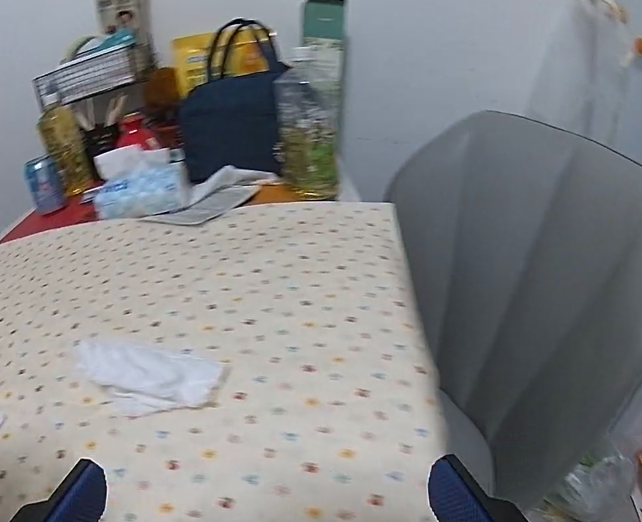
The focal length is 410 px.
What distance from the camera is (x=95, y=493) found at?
8.3 centimetres

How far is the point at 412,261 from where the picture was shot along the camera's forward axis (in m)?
0.65

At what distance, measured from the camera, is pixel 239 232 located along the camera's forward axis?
519mm

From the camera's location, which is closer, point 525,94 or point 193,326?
point 193,326

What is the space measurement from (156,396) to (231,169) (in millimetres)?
455

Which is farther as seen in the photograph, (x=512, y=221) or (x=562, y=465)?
(x=512, y=221)

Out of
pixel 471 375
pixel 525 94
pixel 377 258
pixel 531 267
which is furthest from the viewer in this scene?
pixel 525 94

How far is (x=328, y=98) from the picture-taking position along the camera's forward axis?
56.2 cm

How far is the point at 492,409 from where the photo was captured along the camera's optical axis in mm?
575

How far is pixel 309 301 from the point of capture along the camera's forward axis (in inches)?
15.21

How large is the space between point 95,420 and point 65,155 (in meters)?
0.68

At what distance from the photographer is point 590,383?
374mm

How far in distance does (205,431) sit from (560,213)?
0.51 meters

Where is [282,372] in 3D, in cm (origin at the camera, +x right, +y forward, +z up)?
(-2.9, 30.4, -8.5)

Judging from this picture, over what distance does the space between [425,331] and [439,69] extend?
2.178 feet

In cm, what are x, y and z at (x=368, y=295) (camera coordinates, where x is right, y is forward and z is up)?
(4.6, 39.6, -3.3)

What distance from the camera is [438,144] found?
2.070 ft

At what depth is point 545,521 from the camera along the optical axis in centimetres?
79.3

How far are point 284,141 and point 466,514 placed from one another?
0.58m

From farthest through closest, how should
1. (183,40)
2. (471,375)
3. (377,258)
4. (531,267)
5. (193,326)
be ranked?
(183,40), (471,375), (531,267), (377,258), (193,326)

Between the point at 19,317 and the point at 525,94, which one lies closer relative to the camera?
the point at 19,317

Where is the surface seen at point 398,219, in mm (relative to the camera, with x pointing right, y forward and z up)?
(124, 651, 69)

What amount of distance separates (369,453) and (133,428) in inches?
6.58
